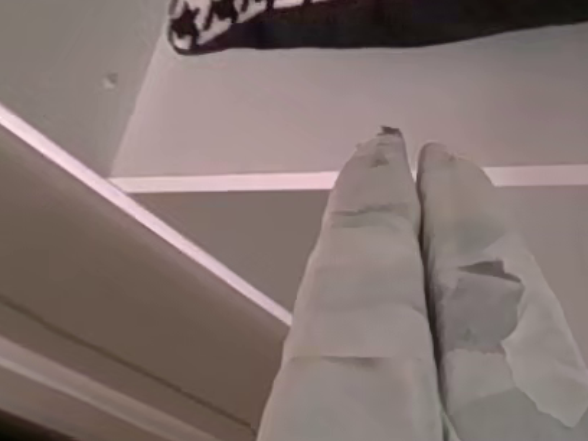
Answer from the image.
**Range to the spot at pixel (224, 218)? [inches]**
25.6 in

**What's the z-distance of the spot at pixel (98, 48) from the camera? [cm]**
54.1 cm

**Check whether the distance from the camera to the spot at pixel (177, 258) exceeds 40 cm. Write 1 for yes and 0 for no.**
1

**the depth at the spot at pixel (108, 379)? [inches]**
23.2 in

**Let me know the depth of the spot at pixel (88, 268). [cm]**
57.5 cm

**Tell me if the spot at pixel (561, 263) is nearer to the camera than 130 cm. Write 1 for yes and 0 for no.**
1

